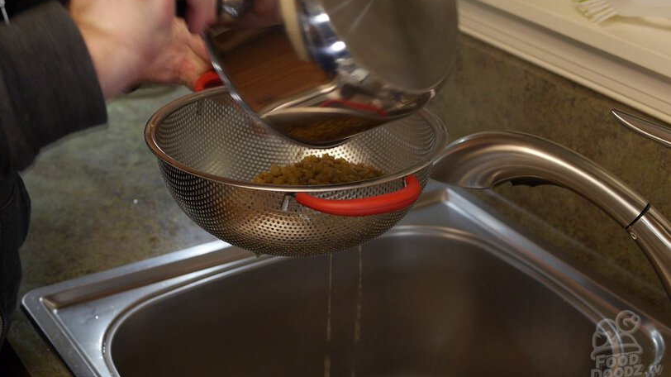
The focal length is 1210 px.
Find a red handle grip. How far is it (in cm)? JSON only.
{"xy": [366, 202], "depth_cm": 88.5}
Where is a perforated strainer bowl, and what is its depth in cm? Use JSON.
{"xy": [286, 212], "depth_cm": 91.8}
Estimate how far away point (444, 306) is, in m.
1.17
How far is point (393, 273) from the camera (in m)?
1.17
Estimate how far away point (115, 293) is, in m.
1.06
